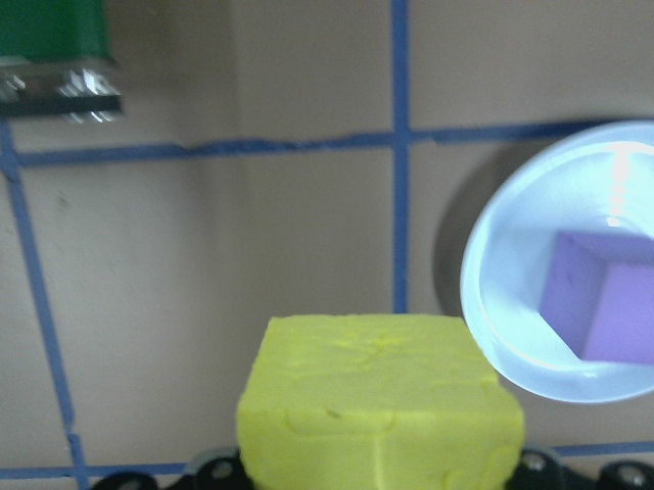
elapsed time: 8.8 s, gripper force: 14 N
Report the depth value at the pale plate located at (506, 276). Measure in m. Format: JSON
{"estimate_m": 0.302}
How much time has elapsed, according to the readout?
The elapsed time is 8.8 s.
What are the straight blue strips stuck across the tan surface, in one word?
Tape
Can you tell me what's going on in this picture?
A gripper holds a yellow block above a tan surface marked with blue tape lines, beside a pale round dish with a purple block in it and a green object at the upper left.
